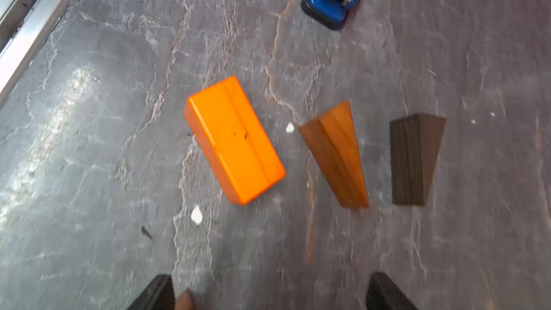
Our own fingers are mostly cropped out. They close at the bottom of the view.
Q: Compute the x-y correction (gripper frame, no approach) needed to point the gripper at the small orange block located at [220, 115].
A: left by 0.026 m and up by 0.024 m
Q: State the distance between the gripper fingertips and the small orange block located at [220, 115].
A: 0.088 m
